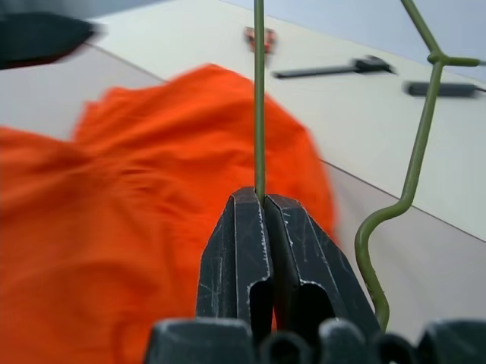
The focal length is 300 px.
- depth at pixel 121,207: 252 mm
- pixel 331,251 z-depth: 66 mm
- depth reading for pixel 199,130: 314 mm
